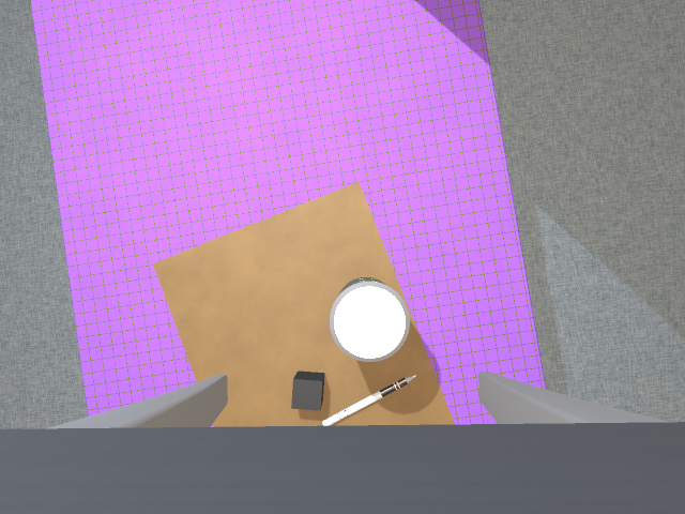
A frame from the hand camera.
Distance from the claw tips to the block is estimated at 26.7 cm.
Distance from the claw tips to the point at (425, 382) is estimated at 30.2 cm.
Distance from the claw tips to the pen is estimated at 29.1 cm.
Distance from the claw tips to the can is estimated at 15.8 cm.
